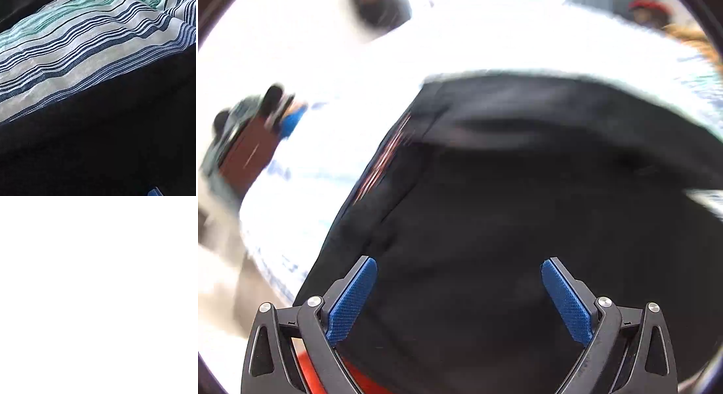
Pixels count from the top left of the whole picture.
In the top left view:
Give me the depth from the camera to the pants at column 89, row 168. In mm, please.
roughly 124 mm
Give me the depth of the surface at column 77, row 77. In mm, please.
roughly 167 mm
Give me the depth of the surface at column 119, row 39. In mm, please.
roughly 191 mm
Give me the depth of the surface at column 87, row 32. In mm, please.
roughly 199 mm
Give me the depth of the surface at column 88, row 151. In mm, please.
roughly 129 mm
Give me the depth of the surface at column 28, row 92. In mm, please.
roughly 160 mm
